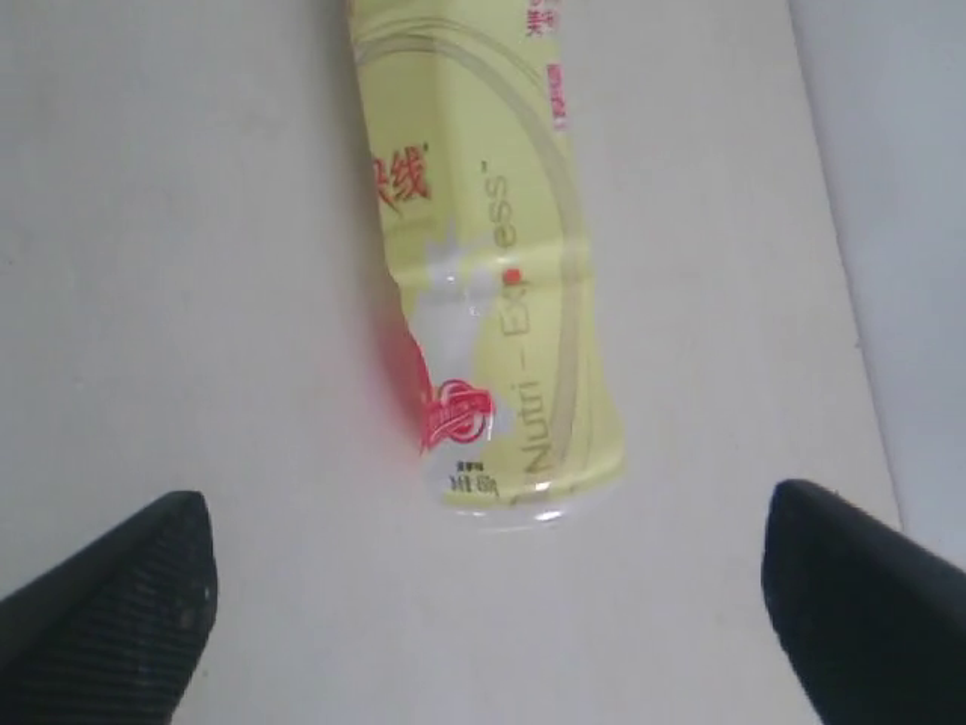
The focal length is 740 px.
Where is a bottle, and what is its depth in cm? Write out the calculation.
Location: (483, 272)
Endpoints: (386, 262), (583, 232)
Apparent size = √((583 − 386)² + (262 − 232)²) = 199 px
Real size ≈ 5.8 cm
Distance from the camera = focal length × real size / apparent size = 740 × 5.8 / 199 = 21.6 cm
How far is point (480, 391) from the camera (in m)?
0.210
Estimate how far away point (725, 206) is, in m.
0.308
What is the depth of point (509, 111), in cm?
20.3
